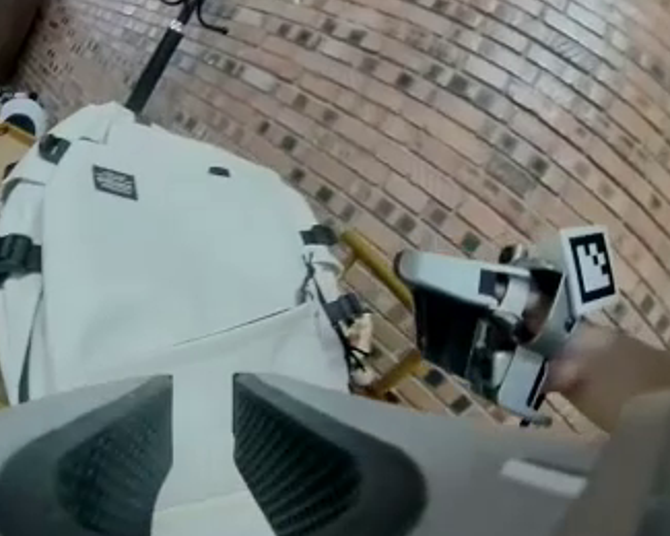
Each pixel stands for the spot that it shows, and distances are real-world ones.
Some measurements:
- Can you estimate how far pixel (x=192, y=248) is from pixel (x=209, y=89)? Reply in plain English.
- Estimated: 93.3 cm.
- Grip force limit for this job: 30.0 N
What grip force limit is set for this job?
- 30.0 N
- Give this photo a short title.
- White bag above a brick-patterned floor
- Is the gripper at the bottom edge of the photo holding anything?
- No, its jaws look open and empty
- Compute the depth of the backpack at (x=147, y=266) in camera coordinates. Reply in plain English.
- I'd say 19.5 cm.
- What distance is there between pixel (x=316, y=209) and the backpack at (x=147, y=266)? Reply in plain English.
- The distance is about 69.6 cm.
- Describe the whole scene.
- A white backpack with dark buckles and a small dark label sits in front of the camera, with yellowish bars partly visible beside it. On the right, a hand holds a second device with a black and white square marker on it. The floor behind has a pattern of brown and dark brick-like tiles.
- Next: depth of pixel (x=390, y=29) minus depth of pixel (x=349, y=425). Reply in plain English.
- 68.1 cm behind.
